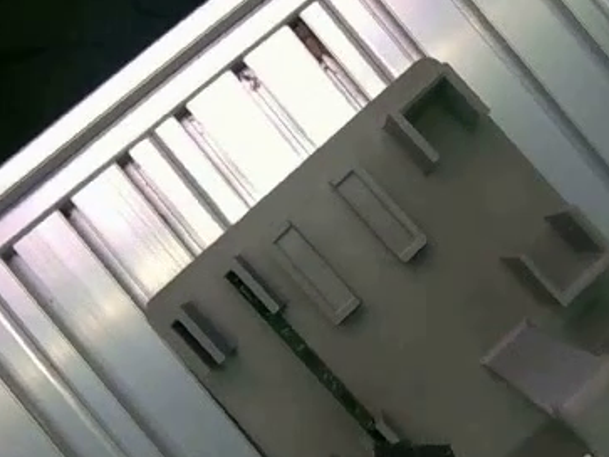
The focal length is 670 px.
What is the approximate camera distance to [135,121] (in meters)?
0.368

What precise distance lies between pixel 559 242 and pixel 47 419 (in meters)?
0.288

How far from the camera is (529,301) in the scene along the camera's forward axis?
0.344m

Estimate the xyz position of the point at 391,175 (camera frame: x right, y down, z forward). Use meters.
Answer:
(0.047, -0.028, 0.351)

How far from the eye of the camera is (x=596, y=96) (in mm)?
353

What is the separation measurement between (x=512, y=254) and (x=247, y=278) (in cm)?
13.1

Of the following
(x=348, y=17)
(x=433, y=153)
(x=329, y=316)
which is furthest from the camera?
(x=348, y=17)

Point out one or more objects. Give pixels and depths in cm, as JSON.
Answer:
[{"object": "grey plastic pegged tray", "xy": [465, 368], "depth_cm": 34.6}]

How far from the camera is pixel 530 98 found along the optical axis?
1.163 feet

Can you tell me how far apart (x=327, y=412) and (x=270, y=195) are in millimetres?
118

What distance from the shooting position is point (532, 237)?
34.5 cm

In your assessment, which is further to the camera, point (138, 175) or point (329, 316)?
point (138, 175)

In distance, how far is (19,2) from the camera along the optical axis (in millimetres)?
1223

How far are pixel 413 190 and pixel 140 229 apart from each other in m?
0.148

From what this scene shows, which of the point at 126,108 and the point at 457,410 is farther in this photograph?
the point at 126,108

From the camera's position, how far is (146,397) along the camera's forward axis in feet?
1.195

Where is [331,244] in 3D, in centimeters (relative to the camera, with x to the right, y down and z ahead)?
(1.5, 0.8, 35.1)

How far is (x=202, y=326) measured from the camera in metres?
0.340
